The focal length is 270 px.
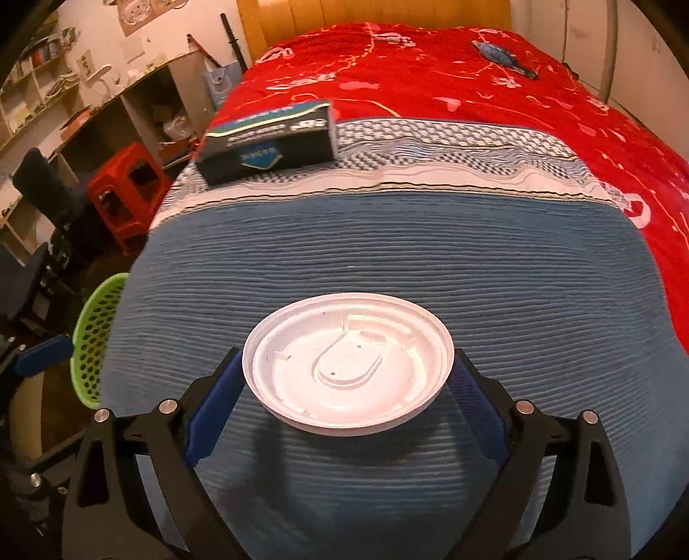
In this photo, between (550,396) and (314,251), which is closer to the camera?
(550,396)

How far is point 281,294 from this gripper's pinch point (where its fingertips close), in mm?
73

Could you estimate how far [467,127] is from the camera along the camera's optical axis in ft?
0.989

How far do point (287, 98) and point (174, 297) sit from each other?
1.598ft

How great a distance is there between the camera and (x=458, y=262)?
7.04 inches

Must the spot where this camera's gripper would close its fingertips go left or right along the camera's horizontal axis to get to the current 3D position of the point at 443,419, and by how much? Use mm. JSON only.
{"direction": "right", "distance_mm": 51}

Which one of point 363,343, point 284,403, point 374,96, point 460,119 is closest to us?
point 284,403

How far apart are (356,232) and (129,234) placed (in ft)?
4.462

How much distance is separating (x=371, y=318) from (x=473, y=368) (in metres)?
0.054

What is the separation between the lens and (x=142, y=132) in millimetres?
1009

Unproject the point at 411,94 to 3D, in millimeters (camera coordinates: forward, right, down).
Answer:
(393, 118, -340)

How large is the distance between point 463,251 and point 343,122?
0.265m

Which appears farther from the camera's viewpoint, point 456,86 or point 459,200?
point 456,86

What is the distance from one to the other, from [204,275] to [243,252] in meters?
0.039

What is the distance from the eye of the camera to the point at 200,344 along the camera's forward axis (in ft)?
0.529

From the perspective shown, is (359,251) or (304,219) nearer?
(359,251)

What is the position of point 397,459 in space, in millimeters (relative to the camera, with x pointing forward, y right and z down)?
(112, 26, 93)

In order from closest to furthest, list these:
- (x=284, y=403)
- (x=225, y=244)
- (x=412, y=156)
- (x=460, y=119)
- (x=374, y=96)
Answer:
(x=284, y=403), (x=225, y=244), (x=412, y=156), (x=460, y=119), (x=374, y=96)

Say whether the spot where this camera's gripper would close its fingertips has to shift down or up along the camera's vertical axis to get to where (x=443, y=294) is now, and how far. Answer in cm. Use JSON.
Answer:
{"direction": "up", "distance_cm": 2.6}

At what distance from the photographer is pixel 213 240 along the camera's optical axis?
22.1 centimetres

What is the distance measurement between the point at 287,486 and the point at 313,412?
0.063 meters

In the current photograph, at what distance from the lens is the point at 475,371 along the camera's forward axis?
9.2cm

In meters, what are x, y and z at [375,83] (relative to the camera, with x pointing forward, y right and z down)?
(0.461, 0.062, -0.424)

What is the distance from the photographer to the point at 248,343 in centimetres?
11.2

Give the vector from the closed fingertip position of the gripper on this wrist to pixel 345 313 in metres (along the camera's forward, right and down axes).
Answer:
(0.002, -0.002, -0.019)

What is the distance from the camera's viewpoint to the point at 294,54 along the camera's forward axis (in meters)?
0.858

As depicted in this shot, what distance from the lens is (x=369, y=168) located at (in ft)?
0.863
